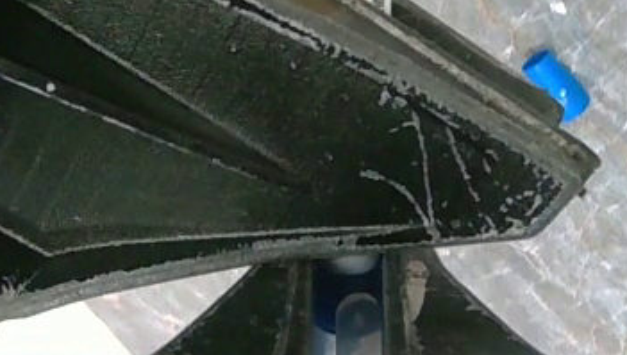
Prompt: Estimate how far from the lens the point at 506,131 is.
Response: 3.9 in.

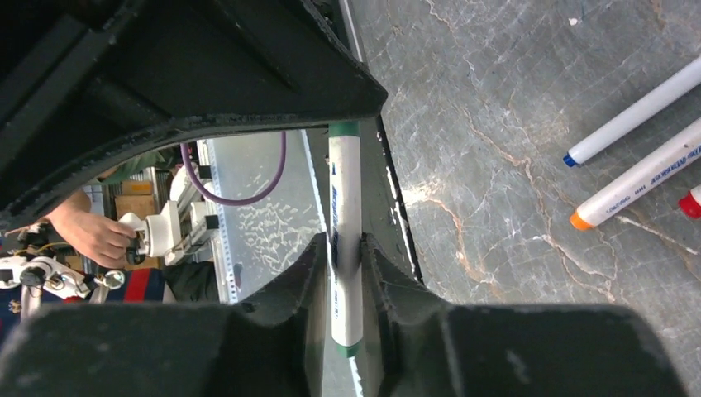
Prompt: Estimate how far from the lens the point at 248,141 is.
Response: 22.7 in.

